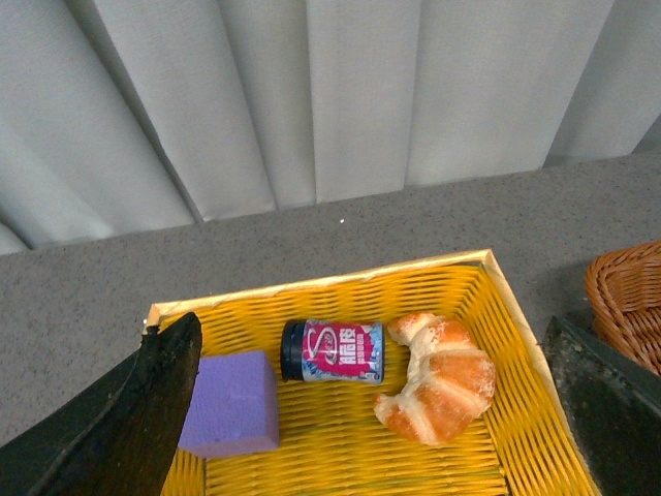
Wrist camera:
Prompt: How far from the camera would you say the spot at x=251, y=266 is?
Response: Roughly 16 inches.

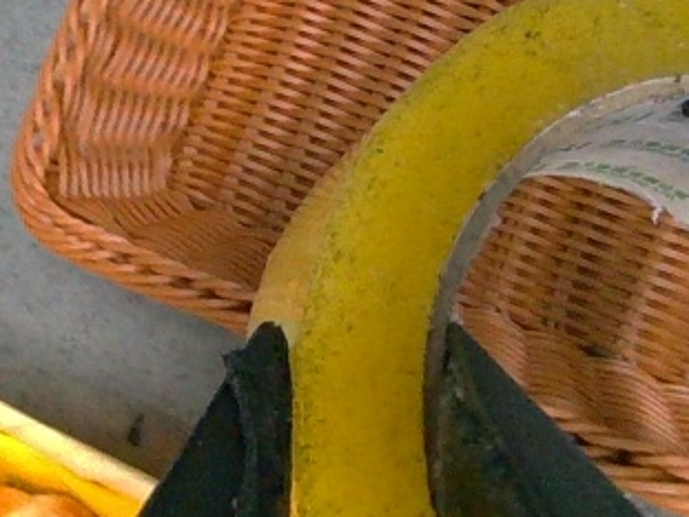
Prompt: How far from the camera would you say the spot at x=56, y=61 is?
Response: Roughly 12 inches.

